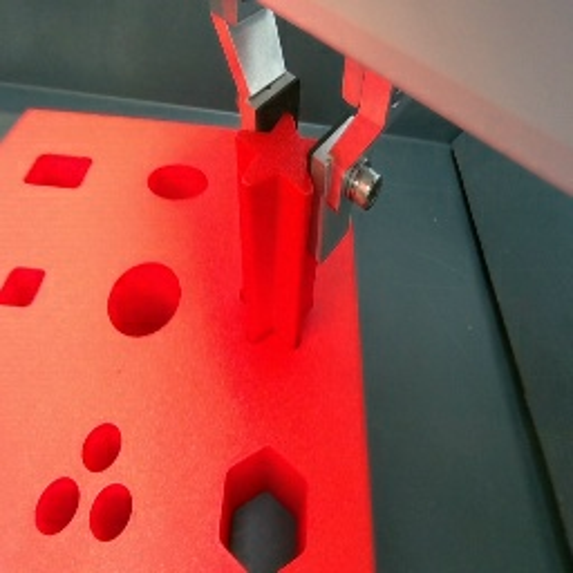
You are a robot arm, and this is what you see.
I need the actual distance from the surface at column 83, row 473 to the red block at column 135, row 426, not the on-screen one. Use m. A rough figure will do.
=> 0.02 meters.
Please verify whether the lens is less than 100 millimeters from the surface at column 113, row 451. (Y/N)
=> N.
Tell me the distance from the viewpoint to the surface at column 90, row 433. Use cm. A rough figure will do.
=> 15 centimeters.
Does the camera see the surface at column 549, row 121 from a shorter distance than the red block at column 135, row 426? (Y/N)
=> Y.
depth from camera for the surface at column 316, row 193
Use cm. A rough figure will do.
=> 12 centimeters.
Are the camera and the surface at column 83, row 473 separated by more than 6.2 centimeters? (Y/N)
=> Y.
